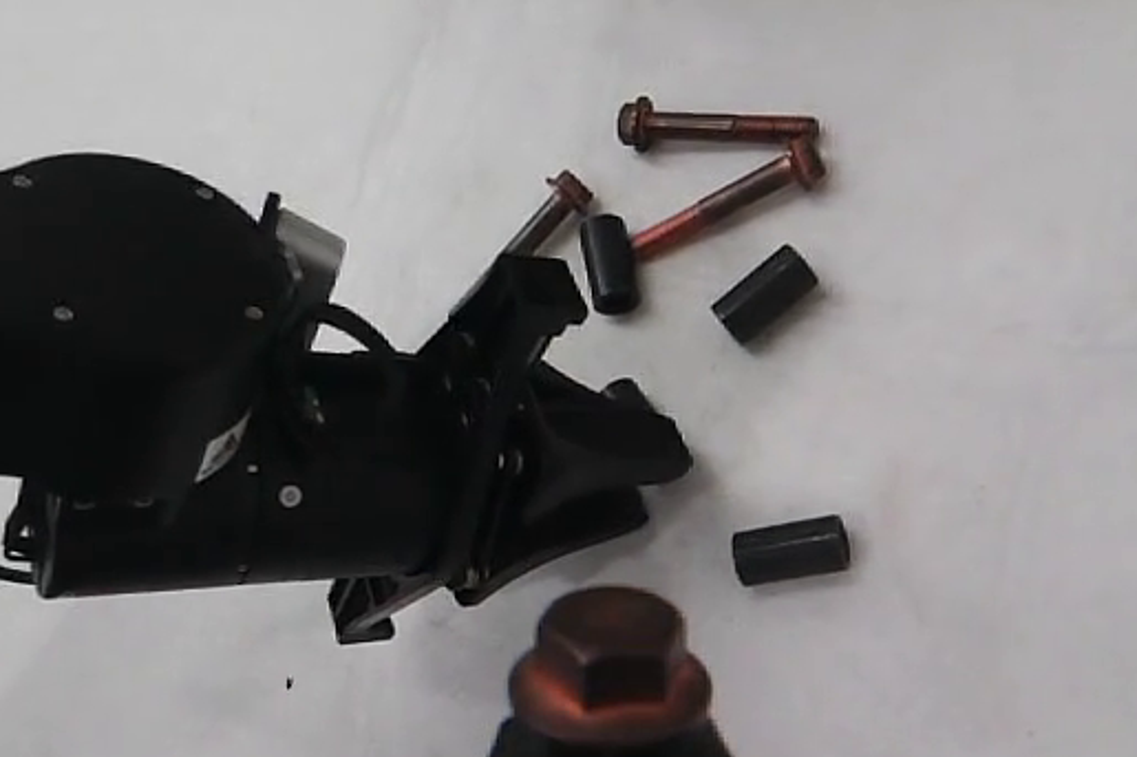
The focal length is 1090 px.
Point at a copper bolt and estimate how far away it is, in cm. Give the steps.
Location: (800, 166)
Edges: (643, 259), (817, 155)
Size in pixels = sqrt((817 - 643)**2 + (259 - 155)**2) = 203 px
True size ~ 7.0 cm
Distance = focal length * true size / size in pixels = 1090 * 7.0 / 203 = 37.6 cm
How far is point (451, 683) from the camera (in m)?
0.387
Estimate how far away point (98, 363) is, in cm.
19.6
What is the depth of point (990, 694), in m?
0.317
